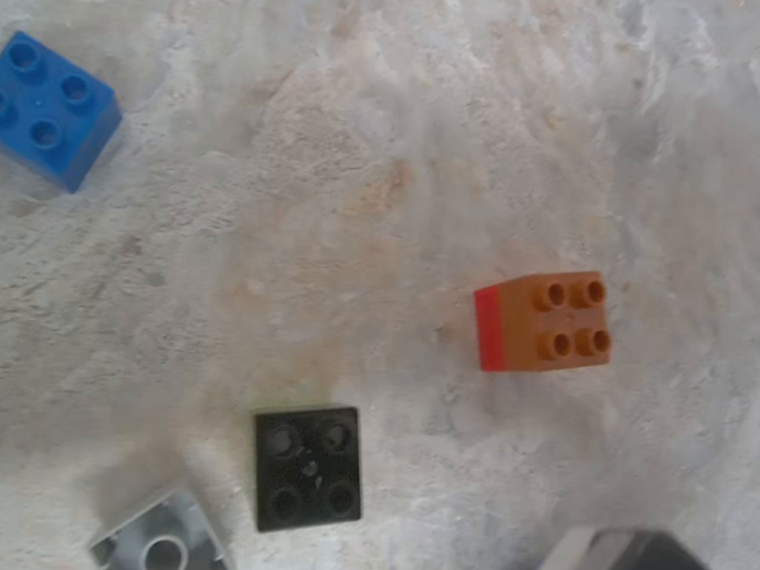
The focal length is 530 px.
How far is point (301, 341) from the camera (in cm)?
19.0
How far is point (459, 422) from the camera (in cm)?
20.6
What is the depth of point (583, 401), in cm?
22.4
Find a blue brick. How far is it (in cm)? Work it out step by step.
Position in the image: (40, 108)
Opposite edges: (14, 156), (73, 64)
Apparent size = √((73 − 14)² + (156 − 64)²) = 109 px
Real size ≈ 3.1 cm
Depth = focal length × real size / apparent size = 530 × 3.1 / 109 = 15.1 cm
